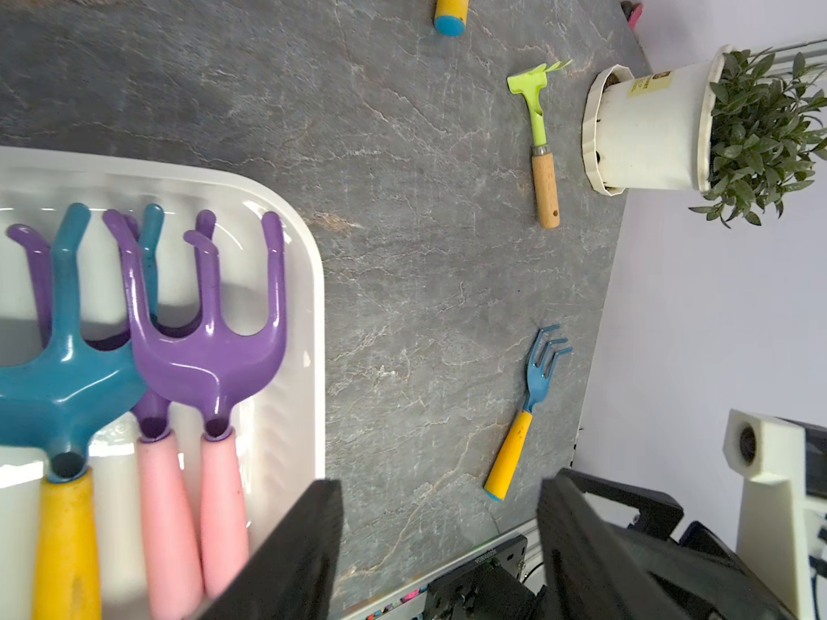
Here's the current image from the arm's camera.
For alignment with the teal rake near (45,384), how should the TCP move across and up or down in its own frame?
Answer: left by 16.5 centimeters, down by 2.1 centimeters
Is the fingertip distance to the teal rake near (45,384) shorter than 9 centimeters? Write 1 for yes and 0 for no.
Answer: 0
